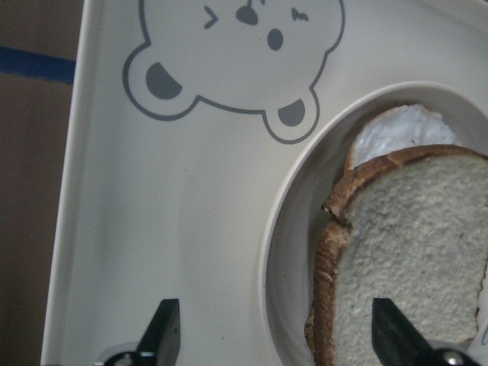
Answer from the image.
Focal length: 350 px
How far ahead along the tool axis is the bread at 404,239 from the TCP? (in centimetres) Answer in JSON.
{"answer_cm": 2.3}
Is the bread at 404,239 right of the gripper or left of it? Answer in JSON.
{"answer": "right"}
